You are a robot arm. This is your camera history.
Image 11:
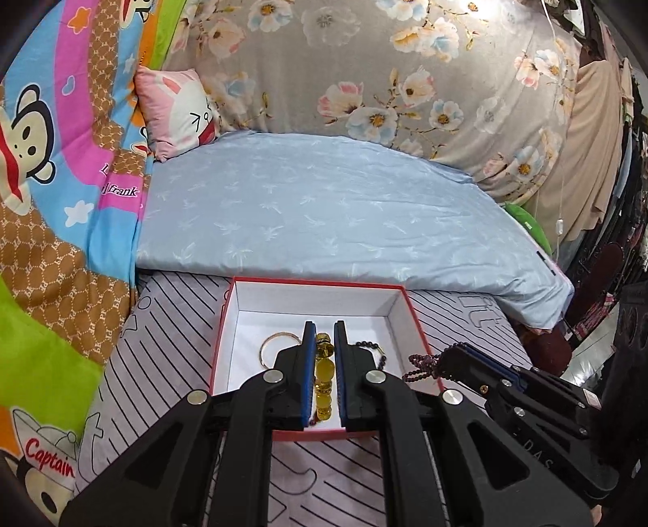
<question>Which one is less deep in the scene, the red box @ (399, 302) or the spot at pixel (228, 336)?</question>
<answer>the spot at pixel (228, 336)</answer>
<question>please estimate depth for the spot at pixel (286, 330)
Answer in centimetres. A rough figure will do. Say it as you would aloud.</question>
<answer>thirty-two centimetres</answer>
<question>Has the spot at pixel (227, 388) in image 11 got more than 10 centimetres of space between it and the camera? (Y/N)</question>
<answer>Y</answer>
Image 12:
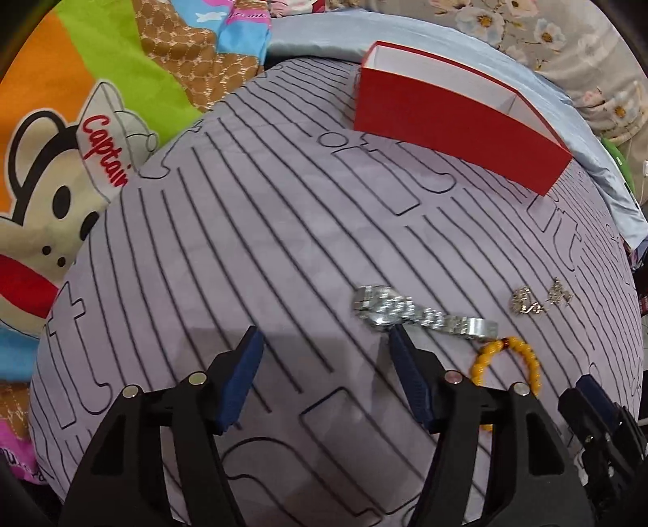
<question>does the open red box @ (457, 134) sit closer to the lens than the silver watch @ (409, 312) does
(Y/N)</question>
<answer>N</answer>
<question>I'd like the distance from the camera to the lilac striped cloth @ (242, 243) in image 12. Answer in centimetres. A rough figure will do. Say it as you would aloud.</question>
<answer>fifteen centimetres</answer>
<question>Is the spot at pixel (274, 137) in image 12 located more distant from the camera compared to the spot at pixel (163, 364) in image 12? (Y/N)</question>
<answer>Y</answer>
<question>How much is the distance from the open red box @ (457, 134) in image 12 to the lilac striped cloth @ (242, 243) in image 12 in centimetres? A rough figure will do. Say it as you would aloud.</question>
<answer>twenty centimetres</answer>
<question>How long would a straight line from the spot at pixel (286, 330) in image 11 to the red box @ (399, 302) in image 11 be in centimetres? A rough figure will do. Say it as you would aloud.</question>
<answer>sixteen centimetres</answer>
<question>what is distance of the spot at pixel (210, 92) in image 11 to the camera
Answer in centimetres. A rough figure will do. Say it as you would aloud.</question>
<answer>seventy-seven centimetres</answer>
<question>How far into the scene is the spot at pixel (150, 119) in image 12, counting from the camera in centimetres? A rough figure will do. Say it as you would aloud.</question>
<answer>seventeen centimetres</answer>
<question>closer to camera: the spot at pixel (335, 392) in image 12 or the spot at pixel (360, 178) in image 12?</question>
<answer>the spot at pixel (335, 392) in image 12</answer>
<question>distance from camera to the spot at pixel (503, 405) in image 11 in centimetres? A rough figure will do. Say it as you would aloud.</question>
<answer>eight centimetres</answer>
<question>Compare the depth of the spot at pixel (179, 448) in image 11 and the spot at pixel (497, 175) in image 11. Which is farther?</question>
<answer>the spot at pixel (497, 175) in image 11</answer>
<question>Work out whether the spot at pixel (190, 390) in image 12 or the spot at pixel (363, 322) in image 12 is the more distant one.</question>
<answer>the spot at pixel (363, 322) in image 12</answer>
